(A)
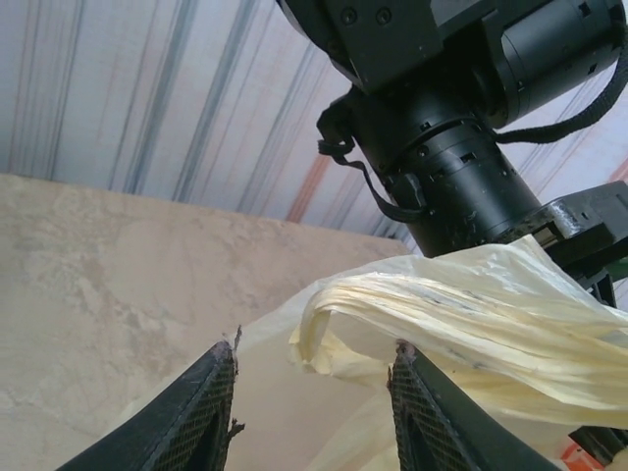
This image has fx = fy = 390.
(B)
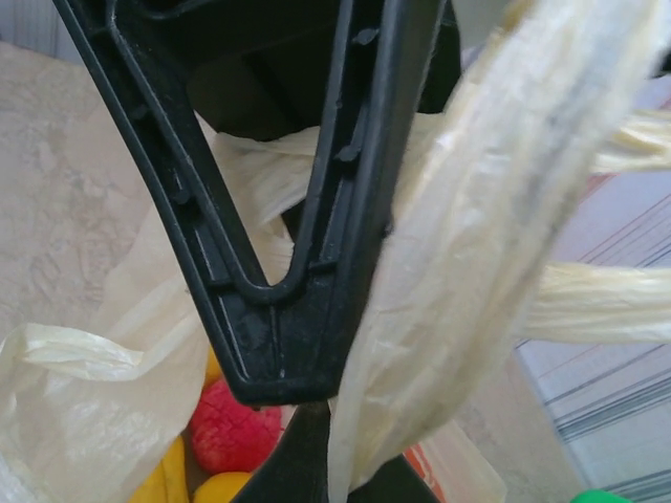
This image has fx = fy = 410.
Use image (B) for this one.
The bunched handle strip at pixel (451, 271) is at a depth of 7.4 centimeters.
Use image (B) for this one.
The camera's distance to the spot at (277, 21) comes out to 8.7 centimeters.
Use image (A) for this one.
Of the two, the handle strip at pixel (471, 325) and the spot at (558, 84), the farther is the spot at (558, 84).
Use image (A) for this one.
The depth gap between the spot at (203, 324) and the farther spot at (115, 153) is 16.8 centimeters.
